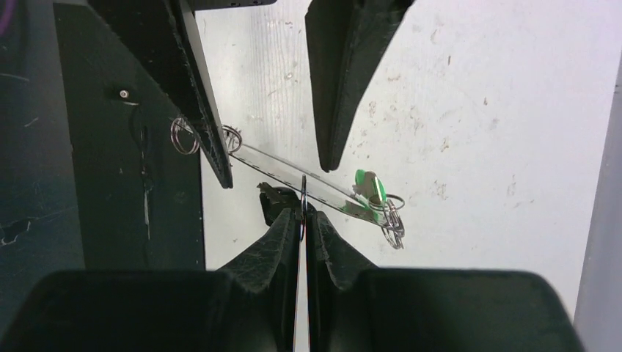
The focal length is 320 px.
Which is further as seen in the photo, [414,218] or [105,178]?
[414,218]

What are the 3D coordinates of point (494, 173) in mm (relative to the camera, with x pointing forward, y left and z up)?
(517, -303, 3)

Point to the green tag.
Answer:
(370, 187)

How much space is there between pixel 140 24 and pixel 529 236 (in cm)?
66.9

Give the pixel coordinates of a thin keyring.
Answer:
(303, 188)

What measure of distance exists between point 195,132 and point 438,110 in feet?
1.409

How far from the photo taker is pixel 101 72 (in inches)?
13.33

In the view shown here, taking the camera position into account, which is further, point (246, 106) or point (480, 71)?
point (480, 71)

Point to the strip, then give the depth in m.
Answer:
[275, 165], 0.412 m

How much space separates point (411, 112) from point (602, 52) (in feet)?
1.258

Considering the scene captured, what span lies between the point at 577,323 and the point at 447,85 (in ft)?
2.000

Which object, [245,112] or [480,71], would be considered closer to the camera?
[245,112]

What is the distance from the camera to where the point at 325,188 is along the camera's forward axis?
43.8 cm

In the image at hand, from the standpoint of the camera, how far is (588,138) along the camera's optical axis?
565 millimetres

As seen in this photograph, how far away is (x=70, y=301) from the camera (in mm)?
31

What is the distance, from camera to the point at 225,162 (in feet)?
0.424

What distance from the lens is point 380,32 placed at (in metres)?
0.101

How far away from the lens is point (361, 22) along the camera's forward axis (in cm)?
9.6

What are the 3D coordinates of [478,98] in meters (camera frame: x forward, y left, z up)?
(0.483, -0.260, 0.117)

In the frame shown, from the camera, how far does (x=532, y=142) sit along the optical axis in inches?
20.82
